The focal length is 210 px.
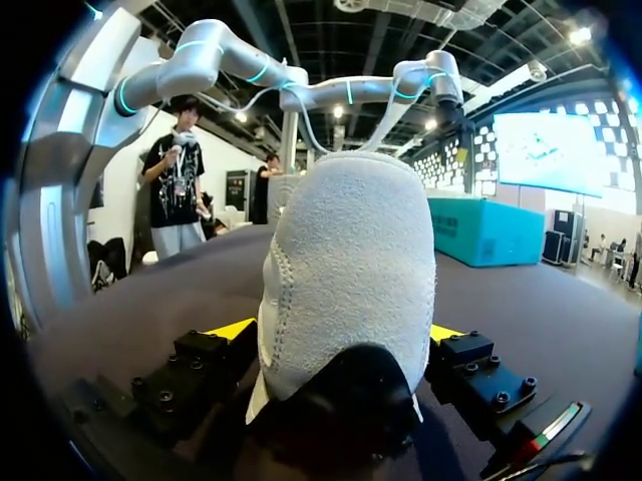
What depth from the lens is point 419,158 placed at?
21.365 ft

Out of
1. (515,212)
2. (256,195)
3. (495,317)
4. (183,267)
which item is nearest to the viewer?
(495,317)

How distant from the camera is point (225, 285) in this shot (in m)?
0.25

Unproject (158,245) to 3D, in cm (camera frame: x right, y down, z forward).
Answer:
(-120.8, -0.9, 108.3)

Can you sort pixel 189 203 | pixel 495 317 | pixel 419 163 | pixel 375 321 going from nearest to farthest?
pixel 375 321
pixel 495 317
pixel 189 203
pixel 419 163

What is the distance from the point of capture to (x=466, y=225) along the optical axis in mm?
394

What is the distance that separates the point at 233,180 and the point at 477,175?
655.8 cm

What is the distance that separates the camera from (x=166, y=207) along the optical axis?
1.06 metres

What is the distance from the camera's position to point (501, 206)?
34.1cm

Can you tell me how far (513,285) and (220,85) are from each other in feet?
20.56

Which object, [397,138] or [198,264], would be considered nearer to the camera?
[198,264]

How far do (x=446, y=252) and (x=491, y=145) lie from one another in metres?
6.33

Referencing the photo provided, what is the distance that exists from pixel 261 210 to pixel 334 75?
437.1 cm

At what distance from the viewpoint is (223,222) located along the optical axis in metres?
3.66

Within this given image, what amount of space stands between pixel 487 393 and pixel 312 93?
0.76 meters

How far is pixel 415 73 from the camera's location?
1.376 feet

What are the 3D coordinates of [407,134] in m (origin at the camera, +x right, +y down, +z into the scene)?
(2.552, -3.906, 6.356)

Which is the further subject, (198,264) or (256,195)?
(256,195)

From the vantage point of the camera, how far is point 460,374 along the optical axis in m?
0.05

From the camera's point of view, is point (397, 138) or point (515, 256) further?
point (397, 138)

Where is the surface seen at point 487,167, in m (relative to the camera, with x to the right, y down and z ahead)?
(4.361, -2.251, 4.603)

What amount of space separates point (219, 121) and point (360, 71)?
3.90m

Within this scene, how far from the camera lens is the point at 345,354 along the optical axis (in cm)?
5.2
